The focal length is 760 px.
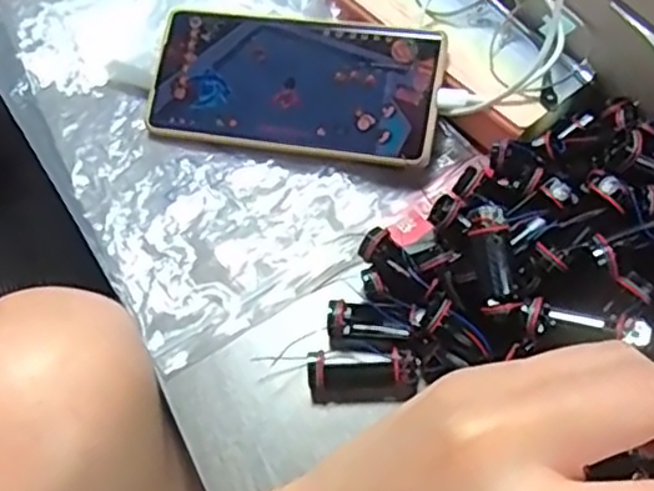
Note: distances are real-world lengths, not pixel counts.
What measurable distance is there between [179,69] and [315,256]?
141 millimetres

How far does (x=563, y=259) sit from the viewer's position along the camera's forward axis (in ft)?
1.067

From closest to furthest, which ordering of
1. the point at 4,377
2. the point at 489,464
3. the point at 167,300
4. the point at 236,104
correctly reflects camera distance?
1. the point at 489,464
2. the point at 4,377
3. the point at 167,300
4. the point at 236,104

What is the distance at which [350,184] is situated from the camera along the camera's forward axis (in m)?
0.409

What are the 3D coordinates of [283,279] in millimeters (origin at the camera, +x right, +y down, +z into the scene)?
(-21, 17, 383)

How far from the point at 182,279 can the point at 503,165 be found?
0.558 ft

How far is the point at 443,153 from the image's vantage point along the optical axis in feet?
1.375

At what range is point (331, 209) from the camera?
0.402 metres

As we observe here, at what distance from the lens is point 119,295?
15.11 inches

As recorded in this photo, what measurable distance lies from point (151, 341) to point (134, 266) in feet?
0.140

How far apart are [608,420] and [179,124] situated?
0.313 m

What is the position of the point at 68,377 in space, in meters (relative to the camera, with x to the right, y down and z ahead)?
(-0.105, 0.053, 0.315)

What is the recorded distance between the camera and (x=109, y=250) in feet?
1.295

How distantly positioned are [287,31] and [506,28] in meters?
0.121

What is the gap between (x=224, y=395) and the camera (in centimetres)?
35.7

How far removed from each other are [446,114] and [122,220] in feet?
0.589

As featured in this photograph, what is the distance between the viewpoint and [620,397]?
0.177 metres

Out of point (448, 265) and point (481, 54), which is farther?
point (481, 54)

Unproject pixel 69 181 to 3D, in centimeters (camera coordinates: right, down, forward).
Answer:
(-14.1, -3.5, 42.0)

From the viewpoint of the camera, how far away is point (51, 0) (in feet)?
1.628

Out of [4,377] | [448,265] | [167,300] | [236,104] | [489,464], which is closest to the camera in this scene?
[489,464]

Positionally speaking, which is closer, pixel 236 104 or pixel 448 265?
pixel 448 265

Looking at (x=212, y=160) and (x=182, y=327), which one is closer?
(x=182, y=327)
